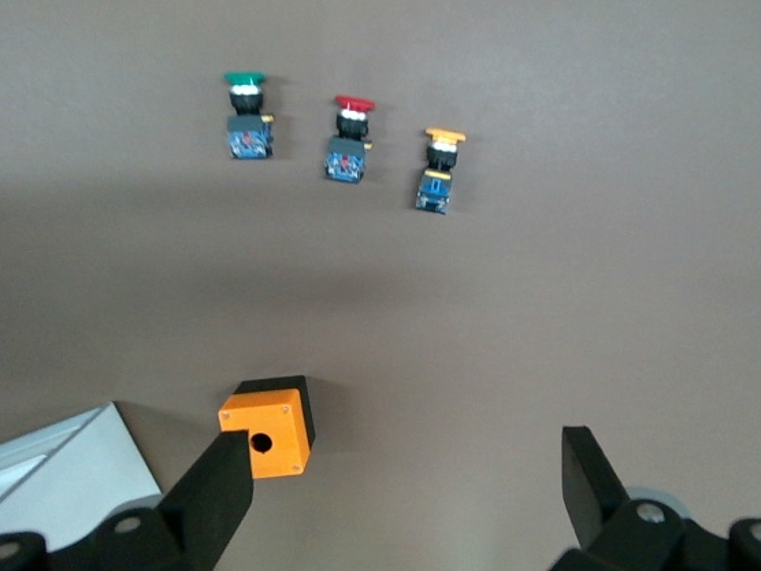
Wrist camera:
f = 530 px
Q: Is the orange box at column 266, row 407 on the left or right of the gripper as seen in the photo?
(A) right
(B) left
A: (B) left
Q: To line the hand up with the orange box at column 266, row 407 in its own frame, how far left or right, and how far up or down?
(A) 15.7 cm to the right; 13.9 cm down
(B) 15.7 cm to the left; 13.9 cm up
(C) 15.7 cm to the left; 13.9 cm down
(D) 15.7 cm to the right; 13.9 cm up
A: (C) 15.7 cm to the left; 13.9 cm down
